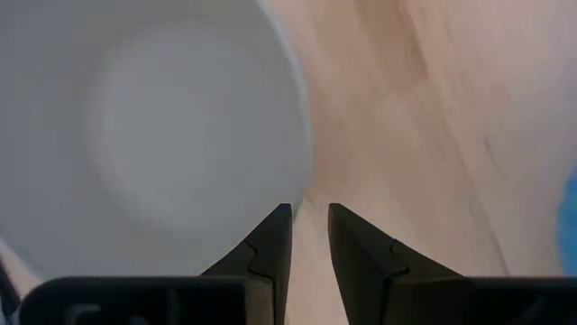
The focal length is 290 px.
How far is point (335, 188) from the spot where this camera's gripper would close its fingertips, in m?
0.067

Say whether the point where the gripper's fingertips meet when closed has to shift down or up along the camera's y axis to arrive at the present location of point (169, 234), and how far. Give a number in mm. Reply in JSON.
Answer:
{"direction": "down", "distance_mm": 27}

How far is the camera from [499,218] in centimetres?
16.0

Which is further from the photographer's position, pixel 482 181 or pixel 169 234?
pixel 169 234

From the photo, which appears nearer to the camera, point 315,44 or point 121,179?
point 315,44

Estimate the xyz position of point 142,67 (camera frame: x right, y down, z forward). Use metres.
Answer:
(-0.090, -0.060, 0.181)

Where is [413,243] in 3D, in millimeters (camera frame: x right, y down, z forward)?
(74, 46, 170)

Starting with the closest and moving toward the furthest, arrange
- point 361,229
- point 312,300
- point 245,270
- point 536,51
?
point 245,270 → point 361,229 → point 536,51 → point 312,300

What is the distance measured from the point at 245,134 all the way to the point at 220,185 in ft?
0.117

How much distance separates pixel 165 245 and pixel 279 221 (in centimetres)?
12.8

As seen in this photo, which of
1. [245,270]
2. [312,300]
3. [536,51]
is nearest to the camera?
[245,270]

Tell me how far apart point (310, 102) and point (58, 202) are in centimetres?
16.6

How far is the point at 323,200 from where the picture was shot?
0.176m

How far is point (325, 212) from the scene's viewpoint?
177 millimetres

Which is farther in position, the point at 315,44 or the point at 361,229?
the point at 315,44

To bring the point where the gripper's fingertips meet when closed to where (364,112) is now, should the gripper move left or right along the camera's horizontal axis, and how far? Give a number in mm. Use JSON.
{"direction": "right", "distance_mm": 33}

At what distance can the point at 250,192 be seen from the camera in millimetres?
180

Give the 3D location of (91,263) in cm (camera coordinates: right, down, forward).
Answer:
(-11.7, 5.9, 17.4)

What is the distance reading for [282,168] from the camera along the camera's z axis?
0.574ft

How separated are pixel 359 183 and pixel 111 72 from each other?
0.554 ft

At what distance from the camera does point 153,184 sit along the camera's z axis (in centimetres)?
19.1

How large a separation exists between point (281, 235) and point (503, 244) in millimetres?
150

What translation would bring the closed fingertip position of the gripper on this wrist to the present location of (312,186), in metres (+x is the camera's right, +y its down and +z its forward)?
(0.005, -0.005, 0.066)

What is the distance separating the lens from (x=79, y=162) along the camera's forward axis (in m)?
0.188

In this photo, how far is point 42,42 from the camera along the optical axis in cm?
17.2

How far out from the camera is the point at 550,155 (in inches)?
5.95
